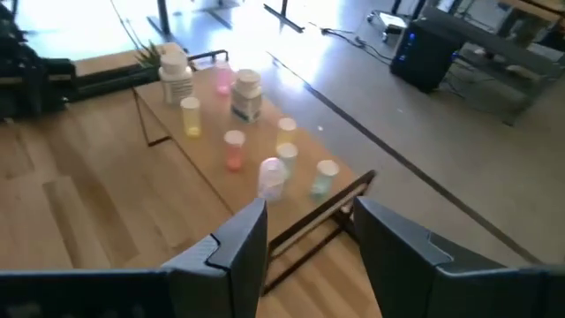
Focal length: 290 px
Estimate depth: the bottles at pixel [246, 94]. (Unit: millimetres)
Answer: 459 mm
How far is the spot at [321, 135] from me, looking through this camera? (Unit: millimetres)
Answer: 2064 mm
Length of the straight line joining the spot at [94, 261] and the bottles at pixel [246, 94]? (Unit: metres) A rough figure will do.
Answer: 0.36 m
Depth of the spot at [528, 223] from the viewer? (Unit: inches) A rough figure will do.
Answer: 70 in
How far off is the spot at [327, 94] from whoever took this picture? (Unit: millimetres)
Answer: 2436 mm
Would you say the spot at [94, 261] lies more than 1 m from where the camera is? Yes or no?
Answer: No
